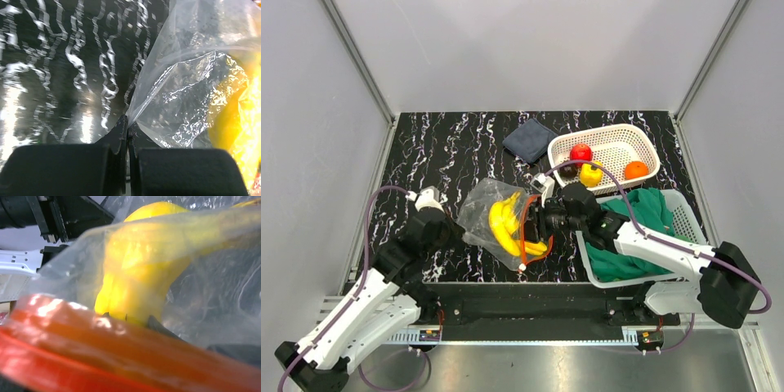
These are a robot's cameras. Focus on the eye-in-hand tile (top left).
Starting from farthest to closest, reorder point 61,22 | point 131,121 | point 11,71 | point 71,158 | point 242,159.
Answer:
point 61,22 → point 11,71 → point 242,159 → point 131,121 → point 71,158

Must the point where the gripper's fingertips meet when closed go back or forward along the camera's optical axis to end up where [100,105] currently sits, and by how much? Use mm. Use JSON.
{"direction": "forward", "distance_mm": 129}

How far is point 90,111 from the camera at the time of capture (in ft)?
0.890

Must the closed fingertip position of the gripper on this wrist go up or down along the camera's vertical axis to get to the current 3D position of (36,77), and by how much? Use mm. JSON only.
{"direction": "up", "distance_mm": 52}

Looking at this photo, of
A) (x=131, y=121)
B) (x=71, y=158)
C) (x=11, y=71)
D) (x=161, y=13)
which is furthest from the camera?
(x=161, y=13)

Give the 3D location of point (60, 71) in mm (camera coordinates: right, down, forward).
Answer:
(-110, -44, 247)

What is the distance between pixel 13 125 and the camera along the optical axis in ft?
0.733

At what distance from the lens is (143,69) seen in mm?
302

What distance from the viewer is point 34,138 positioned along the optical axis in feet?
0.775

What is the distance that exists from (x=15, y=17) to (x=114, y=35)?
0.478ft

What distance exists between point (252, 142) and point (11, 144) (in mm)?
301

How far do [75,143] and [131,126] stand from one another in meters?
0.177

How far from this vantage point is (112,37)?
0.922 feet

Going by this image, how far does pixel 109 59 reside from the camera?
281mm

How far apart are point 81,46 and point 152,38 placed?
14.1 centimetres

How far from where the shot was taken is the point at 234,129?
0.165 meters

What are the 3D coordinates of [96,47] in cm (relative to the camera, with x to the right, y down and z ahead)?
(-5.8, -8.9, 26.9)

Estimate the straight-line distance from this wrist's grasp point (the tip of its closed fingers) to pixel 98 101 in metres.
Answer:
0.139

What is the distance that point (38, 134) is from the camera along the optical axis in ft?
0.783

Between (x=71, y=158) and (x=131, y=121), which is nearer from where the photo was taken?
(x=71, y=158)

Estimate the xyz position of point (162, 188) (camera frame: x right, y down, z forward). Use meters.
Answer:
(0.006, 0.017, 0.030)

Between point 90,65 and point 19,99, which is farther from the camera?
point 90,65

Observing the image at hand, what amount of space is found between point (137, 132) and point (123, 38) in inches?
9.00

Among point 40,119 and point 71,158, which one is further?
point 40,119

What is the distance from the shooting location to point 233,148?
160 millimetres

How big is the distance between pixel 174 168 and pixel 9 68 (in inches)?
10.36

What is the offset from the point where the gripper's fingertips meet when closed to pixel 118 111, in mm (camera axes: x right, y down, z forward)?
(-22, 3, 145)
